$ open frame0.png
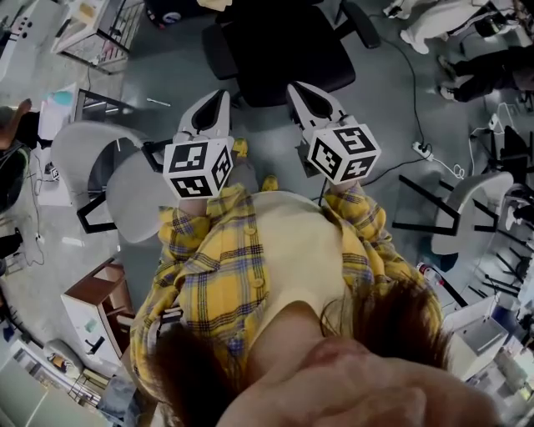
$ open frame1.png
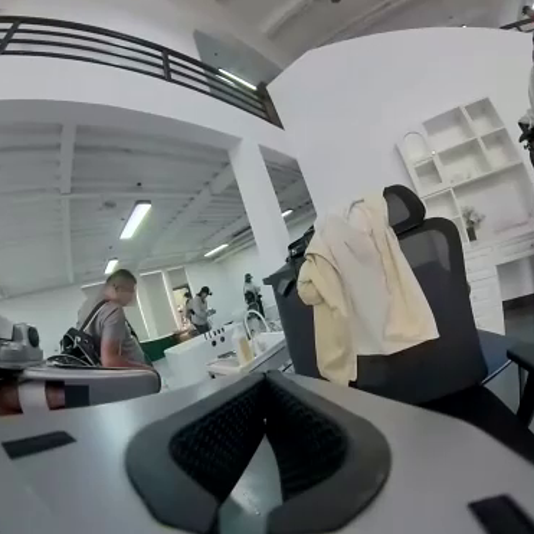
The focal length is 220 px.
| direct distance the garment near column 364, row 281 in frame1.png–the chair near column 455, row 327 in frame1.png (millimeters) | 314 |
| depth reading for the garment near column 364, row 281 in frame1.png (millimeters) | 614 |
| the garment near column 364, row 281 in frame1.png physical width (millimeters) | 313 |
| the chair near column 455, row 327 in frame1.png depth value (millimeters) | 509 |
